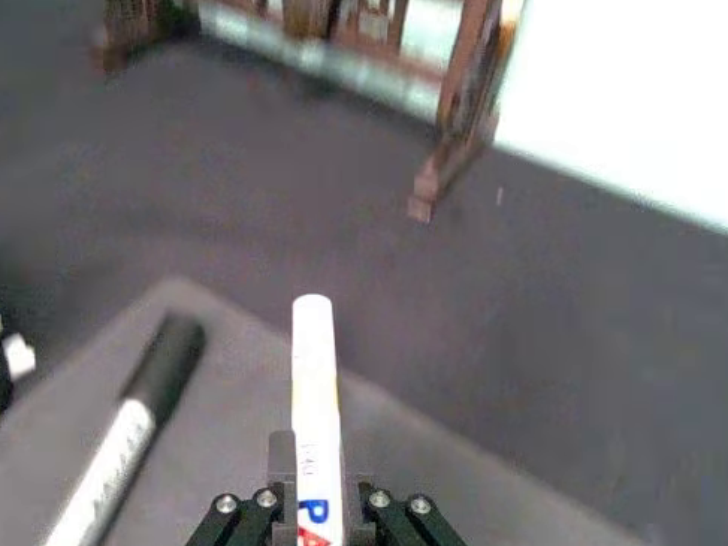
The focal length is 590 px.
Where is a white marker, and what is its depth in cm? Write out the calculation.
Pixel: (316, 416)
Opposite edges: (295, 431), (340, 429)
Apparent span = √((340 − 295)² + (431 − 429)²) = 45 px
Actual span ≈ 1.2 cm
Depth = focal length × actual span ÷ apparent span = 590 × 1.2 ÷ 45 = 15.7 cm
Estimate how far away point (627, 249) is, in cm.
30.9
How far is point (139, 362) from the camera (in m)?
0.229
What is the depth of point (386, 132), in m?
0.381
